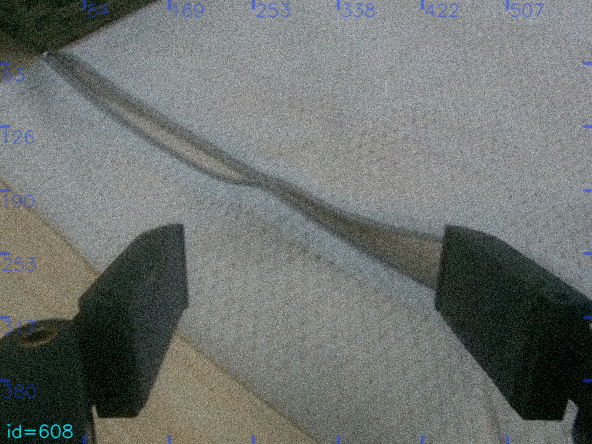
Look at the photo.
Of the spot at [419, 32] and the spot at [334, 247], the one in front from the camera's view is the spot at [334, 247].
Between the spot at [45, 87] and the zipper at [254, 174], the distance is 6 inches.
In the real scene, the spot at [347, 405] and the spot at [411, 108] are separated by 7 inches, point to point.
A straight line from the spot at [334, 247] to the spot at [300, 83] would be 5 inches long.
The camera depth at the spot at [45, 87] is 10 inches.
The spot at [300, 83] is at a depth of 10 inches.
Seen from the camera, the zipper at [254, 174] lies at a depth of 8 inches.
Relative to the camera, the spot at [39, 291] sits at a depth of 7 inches.
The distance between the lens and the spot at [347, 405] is 6 inches.
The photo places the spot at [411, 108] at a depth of 10 inches.
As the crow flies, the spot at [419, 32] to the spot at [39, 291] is 12 inches.
